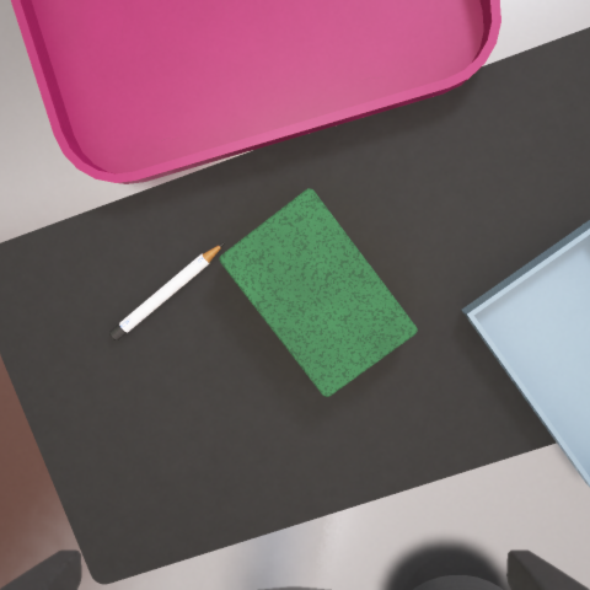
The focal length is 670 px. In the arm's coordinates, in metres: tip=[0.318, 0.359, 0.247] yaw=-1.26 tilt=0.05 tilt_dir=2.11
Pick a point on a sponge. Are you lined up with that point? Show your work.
Sponge: at (317, 293)
Spot straight below the gripper: (315, 325)
Offset right in the image ≈ 0.002 m
Offset up in the image ≈ 0.020 m
Image right, in the arm's axes = (cos(yaw), sin(yaw)) = (cos(-1.26), sin(-1.26)) = (0.306, -0.952)
Image up, in the arm's axes = (-sin(yaw), cos(yaw)) = (0.952, 0.306)
Move = offset right × image right + offset up × image up = 0.002 × (0.306, -0.952) + 0.020 × (0.952, 0.306) = (0.020, 0.004) m
Goal = tip + move = (0.318, 0.359) + (0.020, 0.004) = (0.338, 0.363) m
Length of the move = √(0.020² + 0.004²) = 0.02040 m
Lined up (within 0.02 m)? 0.02040 ≥ 0.02, so no
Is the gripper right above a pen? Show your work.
Pen: at (164, 294)
Spot straight below the gripper: (315, 325)
Offset right in the image ≈ -0.097 m
Offset up in the image ≈ 0.016 m
Image right, in the arm's axes = (cos(yaw), sin(yaw)) = (cos(-1.26), sin(-1.26)) = (0.306, -0.952)
Image up, in the arm's axes = (-sin(yaw), cos(yaw)) = (0.952, 0.306)
Move = offset right × image right + offset up × image up = -0.097 × (0.306, -0.952) + 0.016 × (0.952, 0.306) = (-0.014, 0.097) m
Goal = tip + move = (0.318, 0.359) + (-0.014, 0.097) = (0.304, 0.456) m
Length of the move = √((-0.014)² + 0.097²) = 0.098 m
Lined up (within 0.02 m)? 0.098 ≥ 0.02, so no
